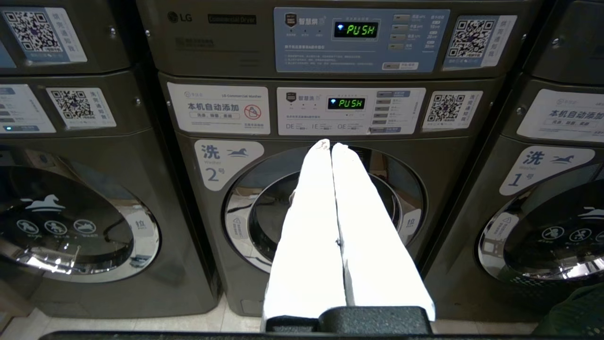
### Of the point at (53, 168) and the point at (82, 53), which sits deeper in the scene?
the point at (53, 168)

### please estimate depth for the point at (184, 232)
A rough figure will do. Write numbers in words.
eighty-nine centimetres

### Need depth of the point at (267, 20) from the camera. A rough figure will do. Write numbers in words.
forty-nine centimetres

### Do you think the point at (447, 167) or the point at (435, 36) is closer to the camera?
the point at (435, 36)

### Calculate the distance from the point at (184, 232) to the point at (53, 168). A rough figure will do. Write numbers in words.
thirty-five centimetres

